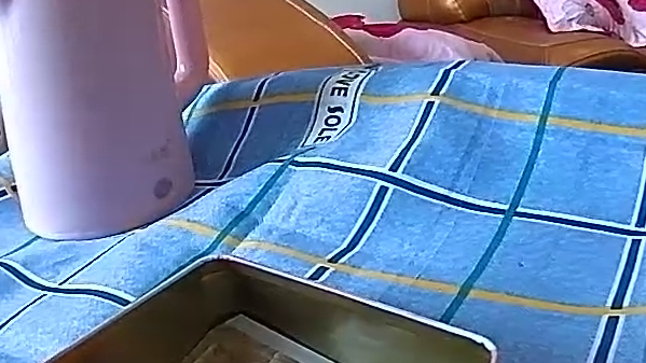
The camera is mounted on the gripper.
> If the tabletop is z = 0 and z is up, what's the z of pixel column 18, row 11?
Its height is 15.7 centimetres.
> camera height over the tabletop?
It's 18.6 centimetres up.
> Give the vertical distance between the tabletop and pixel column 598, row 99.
Its height is 5.1 centimetres.
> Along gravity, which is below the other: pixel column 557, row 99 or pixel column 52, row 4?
Pixel column 557, row 99 is lower.
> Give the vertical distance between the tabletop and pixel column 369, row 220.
Its height is 0.0 centimetres.
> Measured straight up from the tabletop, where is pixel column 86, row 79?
Its height is 10.3 centimetres.
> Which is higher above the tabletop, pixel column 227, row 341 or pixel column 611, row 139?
Pixel column 611, row 139 is higher.
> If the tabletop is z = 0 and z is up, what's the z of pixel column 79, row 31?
Its height is 13.5 centimetres.
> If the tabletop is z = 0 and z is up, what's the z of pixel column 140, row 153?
Its height is 4.4 centimetres.
